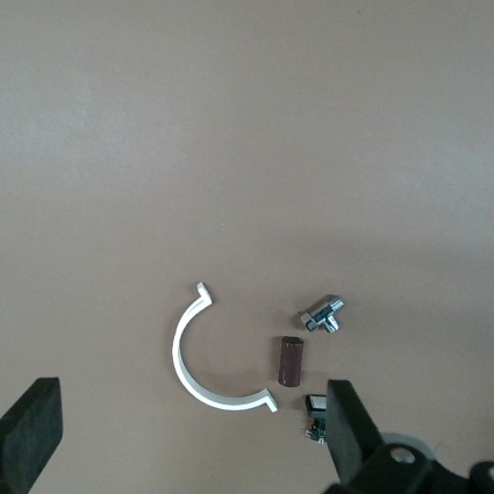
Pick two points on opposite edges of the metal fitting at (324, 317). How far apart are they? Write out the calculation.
True size ≈ 6.0 cm
Endpoints: (307, 328), (343, 305)
Size in the image = √((343 - 307)² + (328 - 305)²) = 43 px
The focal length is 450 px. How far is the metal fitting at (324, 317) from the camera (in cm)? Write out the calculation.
Distance from the camera = focal length × true size / size in the image = 450 × 6.0 / 43 = 62.8 cm
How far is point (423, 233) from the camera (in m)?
0.600
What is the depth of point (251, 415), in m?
0.626
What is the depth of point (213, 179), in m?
0.590
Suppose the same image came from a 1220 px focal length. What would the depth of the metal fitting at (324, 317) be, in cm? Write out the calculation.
Distance from the camera = focal length × true size / size in the image = 1220 × 6.0 / 43 = 170.2 cm
